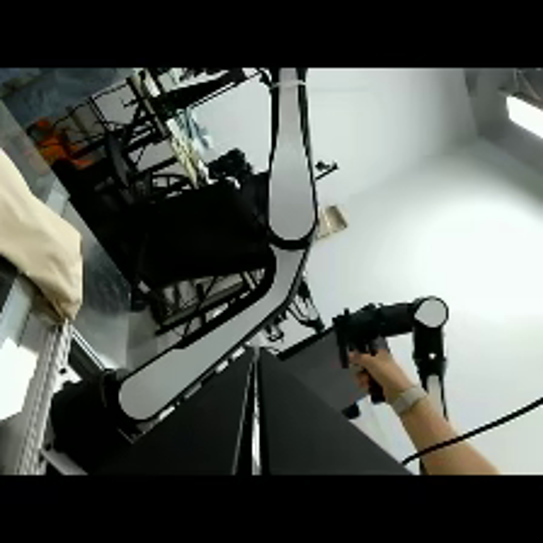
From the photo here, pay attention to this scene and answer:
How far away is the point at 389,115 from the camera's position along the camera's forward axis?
16.490 feet

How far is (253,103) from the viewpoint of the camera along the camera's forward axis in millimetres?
4743

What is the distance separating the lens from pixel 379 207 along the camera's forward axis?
526.4 centimetres

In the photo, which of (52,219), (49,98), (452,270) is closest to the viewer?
(52,219)

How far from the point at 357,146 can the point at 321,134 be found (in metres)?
0.367

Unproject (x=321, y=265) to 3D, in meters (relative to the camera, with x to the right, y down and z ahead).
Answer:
(0.584, -0.130, 5.019)

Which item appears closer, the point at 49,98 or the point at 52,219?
the point at 52,219

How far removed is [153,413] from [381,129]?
4.822m

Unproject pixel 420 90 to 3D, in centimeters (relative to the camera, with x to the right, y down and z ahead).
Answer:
(142.4, -161.8, 495.6)

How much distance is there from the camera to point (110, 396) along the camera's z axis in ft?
2.235

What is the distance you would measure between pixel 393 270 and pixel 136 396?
13.726 feet

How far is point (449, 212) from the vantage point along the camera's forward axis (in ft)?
16.009

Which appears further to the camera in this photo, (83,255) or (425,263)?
(425,263)

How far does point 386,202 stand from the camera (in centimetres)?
526.5

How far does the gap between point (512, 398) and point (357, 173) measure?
2.531m

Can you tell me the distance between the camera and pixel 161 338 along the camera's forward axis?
367.0 centimetres

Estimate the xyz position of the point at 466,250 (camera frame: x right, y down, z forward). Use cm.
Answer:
(165.1, -23.0, 450.5)

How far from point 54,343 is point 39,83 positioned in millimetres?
1106

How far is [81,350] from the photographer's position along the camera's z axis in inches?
33.59

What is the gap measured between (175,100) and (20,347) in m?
1.853

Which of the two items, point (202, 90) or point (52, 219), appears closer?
point (52, 219)

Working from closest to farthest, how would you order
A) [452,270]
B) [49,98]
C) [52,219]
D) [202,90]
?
[52,219] → [49,98] → [202,90] → [452,270]

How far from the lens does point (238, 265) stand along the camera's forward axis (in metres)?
1.975
